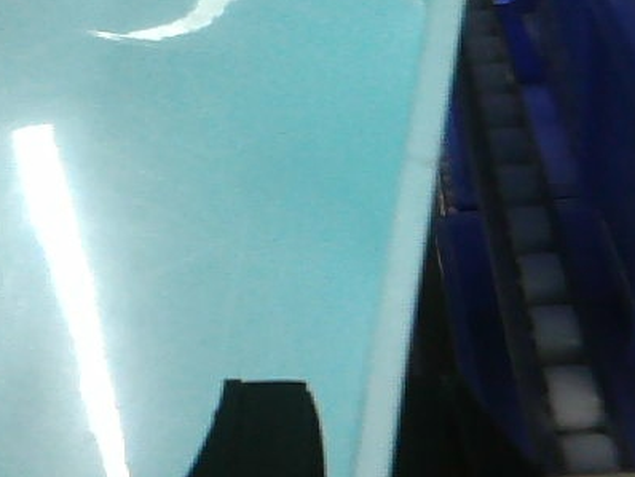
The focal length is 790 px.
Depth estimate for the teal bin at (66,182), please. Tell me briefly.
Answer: Looks like 206 mm.
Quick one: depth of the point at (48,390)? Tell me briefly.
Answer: Depth: 197 mm.
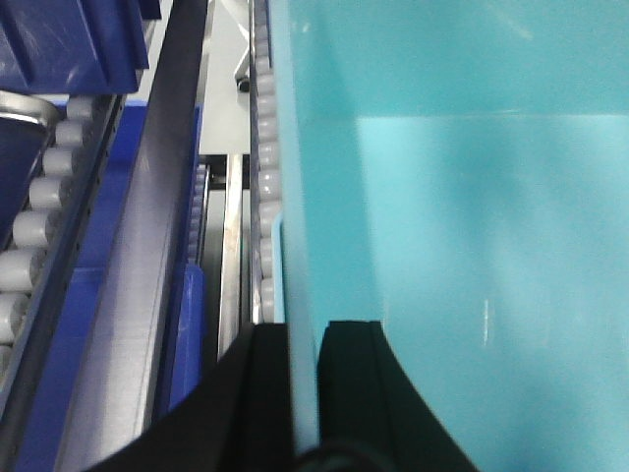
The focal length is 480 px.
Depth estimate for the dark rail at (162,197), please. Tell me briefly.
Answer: Looks like 360 mm.
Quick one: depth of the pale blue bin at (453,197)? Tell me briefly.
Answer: Depth: 213 mm.
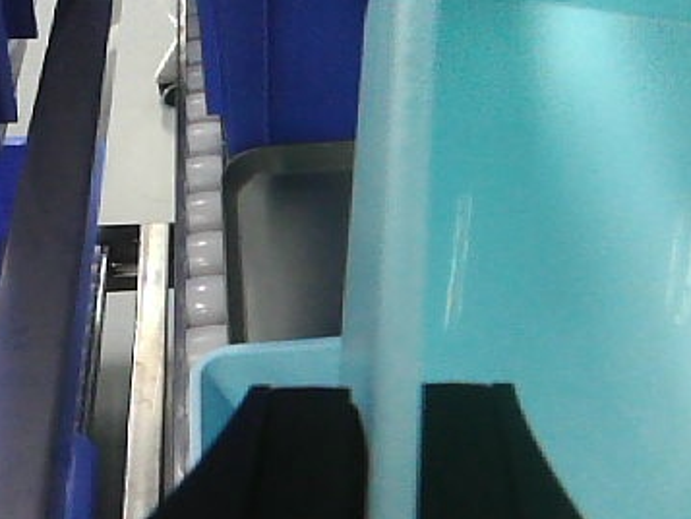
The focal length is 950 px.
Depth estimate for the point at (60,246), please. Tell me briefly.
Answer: Looks like 517 mm.
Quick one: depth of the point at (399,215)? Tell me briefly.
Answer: Depth: 115 mm.
